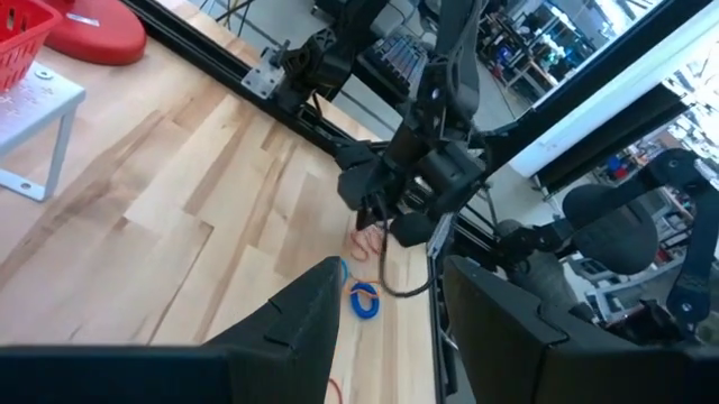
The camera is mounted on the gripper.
**Question:** Is more or less of the white perforated stand at pixel (x=41, y=101) found on the photo's right half than on its left half?
**Answer:** Less

**Question:** If the image were mirrored left to right before planning, on which side, right or left, would the red basket at pixel (x=30, y=18) appear?
**Answer:** Right

**Question:** Laying a cloth over one half of the frame, left or right, which half leaves the part of the white perforated stand at pixel (x=41, y=101) uncovered?
**Answer:** Right

